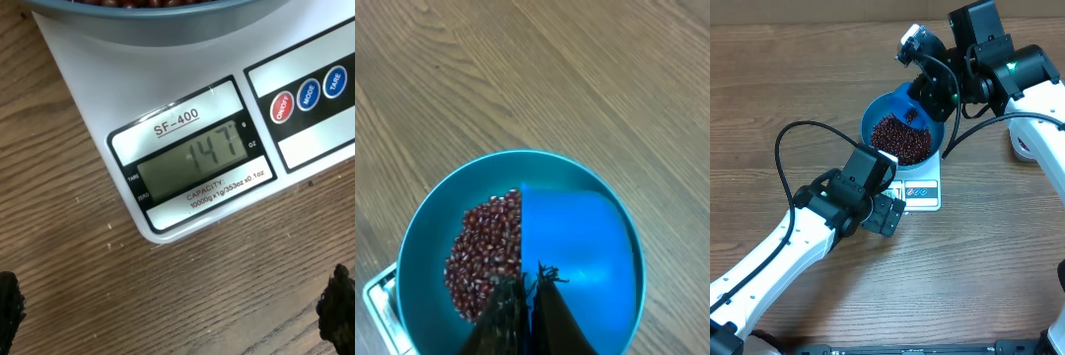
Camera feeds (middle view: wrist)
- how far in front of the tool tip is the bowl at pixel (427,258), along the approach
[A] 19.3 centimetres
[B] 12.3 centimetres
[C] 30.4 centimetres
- B
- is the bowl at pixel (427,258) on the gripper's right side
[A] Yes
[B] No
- B
